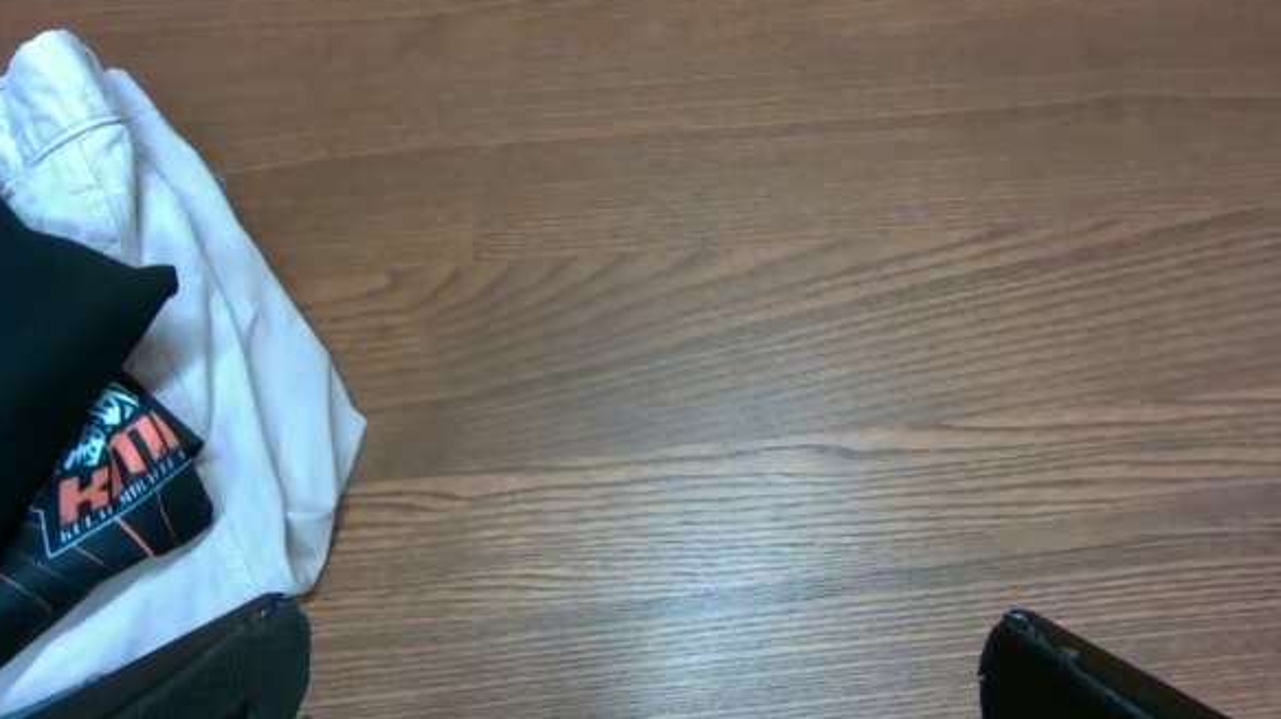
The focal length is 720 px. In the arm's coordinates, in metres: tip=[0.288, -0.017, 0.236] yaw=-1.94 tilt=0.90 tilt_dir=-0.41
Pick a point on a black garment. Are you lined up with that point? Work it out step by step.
Black garment: pixel (34, 359)
Where the gripper would land, going straight down: (618, 693)
Gap right in the image ~ -0.195 m
Gap up in the image ~ 0.094 m
Image right, in the arm's axes = (cos(yaw), sin(yaw)) = (cos(-1.94), sin(-1.94)) = (-0.361, -0.933)
Image up, in the arm's axes = (-sin(yaw), cos(yaw)) = (0.933, -0.361)
Move = gap right * image right + gap up * image up = -0.195 * (-0.361, -0.933) + 0.094 * (0.933, -0.361) = (0.158, 0.148) m
New position = tip + move = (0.288, -0.017) + (0.158, 0.148) = (0.446, 0.131) m
Length of the move = sqrt(0.158**2 + 0.148**2) = 0.216 m
Lined up (within 0.02 m)? 0.216 >= 0.02, so no
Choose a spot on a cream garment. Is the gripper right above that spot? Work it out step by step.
Cream garment: pixel (234, 339)
Where the gripper would land, going straight down: (618, 693)
Gap right in the image ~ -0.179 m
Gap up in the image ~ 0.145 m
Image right, in the arm's axes = (cos(yaw), sin(yaw)) = (cos(-1.94), sin(-1.94)) = (-0.361, -0.933)
Image up, in the arm's axes = (-sin(yaw), cos(yaw)) = (0.933, -0.361)
Move = gap right * image right + gap up * image up = -0.179 * (-0.361, -0.933) + 0.145 * (0.933, -0.361) = (0.200, 0.115) m
New position = tip + move = (0.288, -0.017) + (0.200, 0.115) = (0.488, 0.098) m
Length of the move = sqrt(0.200**2 + 0.115**2) = 0.231 m
Lined up (within 0.02 m)? 0.231 >= 0.02, so no
